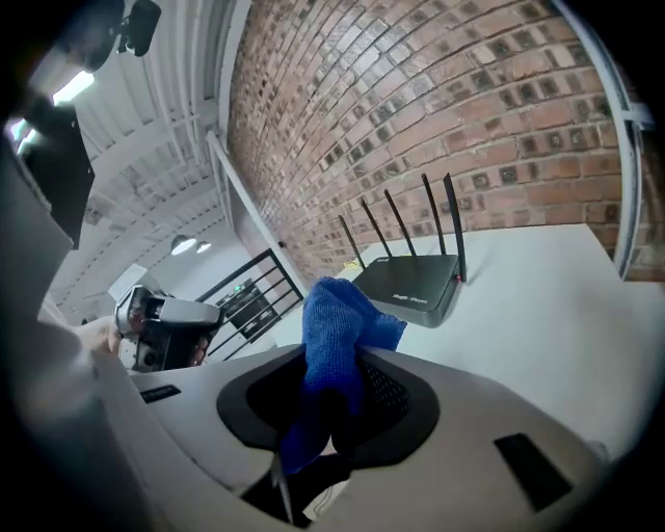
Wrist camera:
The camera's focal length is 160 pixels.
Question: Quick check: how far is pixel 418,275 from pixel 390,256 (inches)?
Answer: 7

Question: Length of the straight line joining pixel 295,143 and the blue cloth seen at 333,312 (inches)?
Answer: 39

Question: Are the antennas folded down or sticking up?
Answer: They're all sticking up.

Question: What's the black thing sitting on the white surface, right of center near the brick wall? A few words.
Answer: A wireless router

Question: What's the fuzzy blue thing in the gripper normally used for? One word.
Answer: Cleaning

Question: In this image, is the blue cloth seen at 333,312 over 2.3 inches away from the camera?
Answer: Yes.

